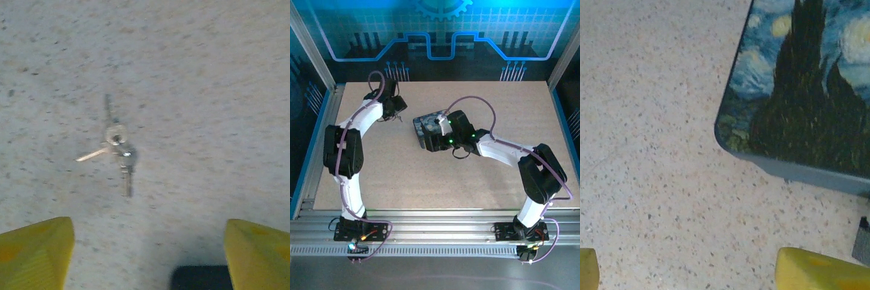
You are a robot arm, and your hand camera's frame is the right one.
end effector tip to the painted blue box at pixel (832, 82) distance:
10 cm
